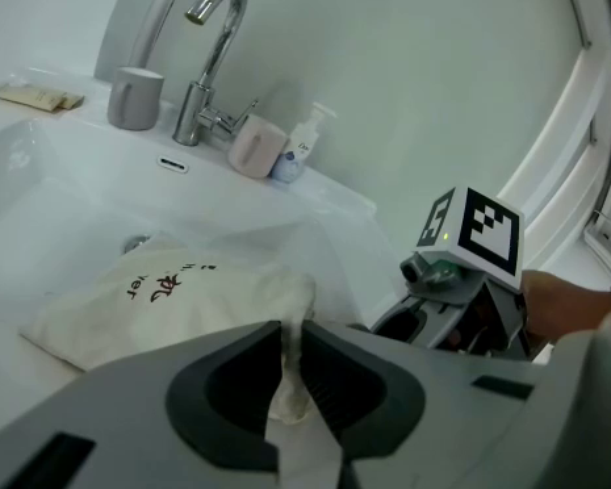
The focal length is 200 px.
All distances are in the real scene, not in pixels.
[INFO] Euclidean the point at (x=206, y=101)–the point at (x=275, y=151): 14.8cm
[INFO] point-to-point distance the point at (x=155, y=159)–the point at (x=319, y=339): 35.6cm
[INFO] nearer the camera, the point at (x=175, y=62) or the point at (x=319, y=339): the point at (x=319, y=339)
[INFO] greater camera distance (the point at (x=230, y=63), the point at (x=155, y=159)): the point at (x=230, y=63)
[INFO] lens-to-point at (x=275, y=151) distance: 32.6cm
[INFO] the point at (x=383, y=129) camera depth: 54.5cm
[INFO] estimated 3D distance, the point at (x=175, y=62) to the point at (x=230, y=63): 14.6cm
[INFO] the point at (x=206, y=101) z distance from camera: 25.6cm
